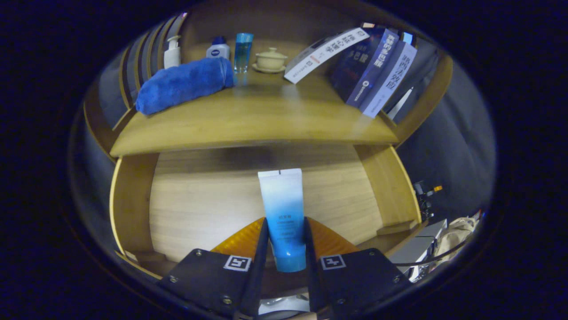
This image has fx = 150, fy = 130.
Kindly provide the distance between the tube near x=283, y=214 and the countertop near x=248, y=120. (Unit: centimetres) 13.9 centimetres
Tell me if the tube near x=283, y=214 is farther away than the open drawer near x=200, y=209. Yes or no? No
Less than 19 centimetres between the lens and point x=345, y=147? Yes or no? No
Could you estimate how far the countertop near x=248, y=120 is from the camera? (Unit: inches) 7.0 inches
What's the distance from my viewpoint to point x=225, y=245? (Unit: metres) 0.084 metres
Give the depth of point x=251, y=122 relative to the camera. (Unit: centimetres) 17.7 centimetres
